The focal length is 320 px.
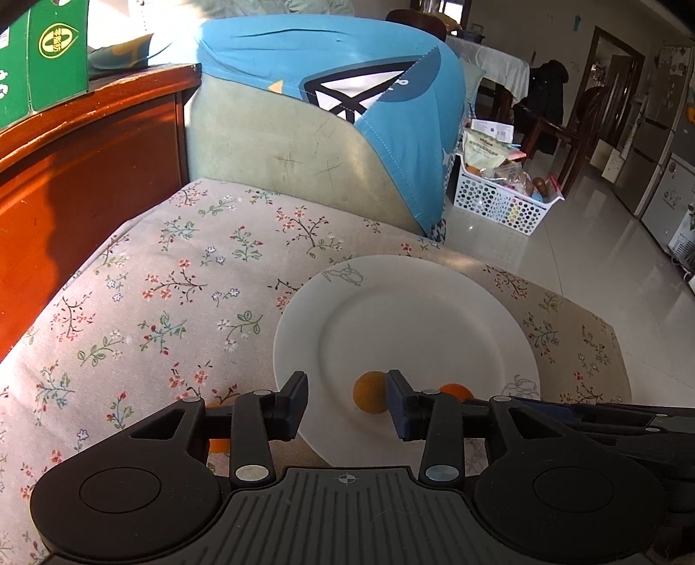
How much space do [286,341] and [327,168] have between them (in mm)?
206

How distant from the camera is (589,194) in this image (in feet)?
6.487

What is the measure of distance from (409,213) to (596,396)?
0.274 metres

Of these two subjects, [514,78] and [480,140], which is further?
[514,78]

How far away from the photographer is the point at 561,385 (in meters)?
0.242

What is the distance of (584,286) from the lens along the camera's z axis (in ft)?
3.280

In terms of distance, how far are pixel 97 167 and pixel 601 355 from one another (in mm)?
566

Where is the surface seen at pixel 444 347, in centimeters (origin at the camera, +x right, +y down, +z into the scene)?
(7.6, 3.8, 24.9)

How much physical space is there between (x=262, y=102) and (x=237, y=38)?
0.286 ft

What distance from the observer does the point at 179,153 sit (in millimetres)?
348

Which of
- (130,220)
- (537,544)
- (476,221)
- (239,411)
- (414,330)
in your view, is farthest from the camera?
(476,221)

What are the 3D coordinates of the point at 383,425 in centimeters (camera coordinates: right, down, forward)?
(2.3, 8.0, 19.8)

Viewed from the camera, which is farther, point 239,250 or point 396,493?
point 239,250

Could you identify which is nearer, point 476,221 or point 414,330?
point 414,330

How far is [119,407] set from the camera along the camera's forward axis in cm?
17.6

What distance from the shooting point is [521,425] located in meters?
0.082

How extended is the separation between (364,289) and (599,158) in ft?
13.038

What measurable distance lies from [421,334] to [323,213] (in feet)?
0.567

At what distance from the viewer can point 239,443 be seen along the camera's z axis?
2.83 inches

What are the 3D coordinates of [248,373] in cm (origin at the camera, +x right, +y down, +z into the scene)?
(-7.0, 5.1, 21.5)

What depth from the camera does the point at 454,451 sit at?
69mm

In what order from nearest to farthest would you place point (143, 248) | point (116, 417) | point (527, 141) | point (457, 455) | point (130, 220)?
point (457, 455) < point (116, 417) < point (143, 248) < point (130, 220) < point (527, 141)

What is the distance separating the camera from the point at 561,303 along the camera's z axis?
0.317 metres
